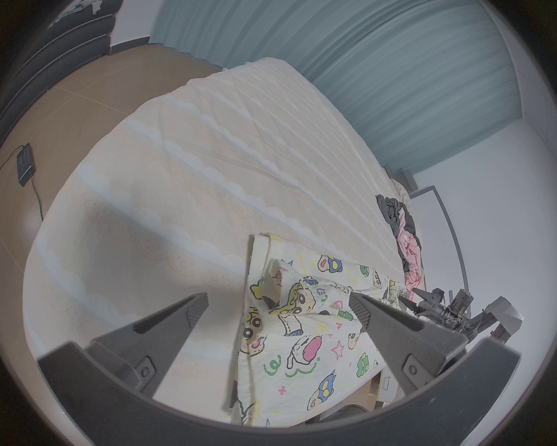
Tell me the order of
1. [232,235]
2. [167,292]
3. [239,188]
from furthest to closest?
[239,188], [232,235], [167,292]

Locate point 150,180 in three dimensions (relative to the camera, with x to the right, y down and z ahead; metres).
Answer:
(-0.116, -0.039, 0.110)

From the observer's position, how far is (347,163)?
45.8cm

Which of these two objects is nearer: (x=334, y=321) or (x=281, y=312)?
(x=281, y=312)

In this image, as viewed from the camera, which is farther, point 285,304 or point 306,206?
point 306,206

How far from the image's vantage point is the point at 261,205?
18.0 centimetres

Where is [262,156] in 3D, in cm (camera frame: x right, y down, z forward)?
(-2.2, -10.1, 21.4)

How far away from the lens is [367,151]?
99.0cm

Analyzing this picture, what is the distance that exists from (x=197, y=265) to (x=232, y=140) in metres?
0.17

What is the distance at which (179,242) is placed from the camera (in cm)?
11.1

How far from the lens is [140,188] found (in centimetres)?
10.2

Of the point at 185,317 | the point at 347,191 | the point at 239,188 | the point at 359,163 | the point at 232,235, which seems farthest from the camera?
the point at 359,163

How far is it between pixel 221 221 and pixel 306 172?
7.62 inches

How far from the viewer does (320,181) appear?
0.955 ft

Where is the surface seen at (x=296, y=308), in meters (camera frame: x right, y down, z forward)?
(0.017, 0.075, 0.121)

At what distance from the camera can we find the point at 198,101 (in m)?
0.17

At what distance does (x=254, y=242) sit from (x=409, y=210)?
164.7cm

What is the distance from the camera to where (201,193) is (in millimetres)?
139

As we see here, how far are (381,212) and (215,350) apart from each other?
2.252 ft

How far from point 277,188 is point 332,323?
0.617ft

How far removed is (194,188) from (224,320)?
4.92 inches

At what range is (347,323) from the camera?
168mm

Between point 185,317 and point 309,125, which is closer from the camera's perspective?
point 185,317
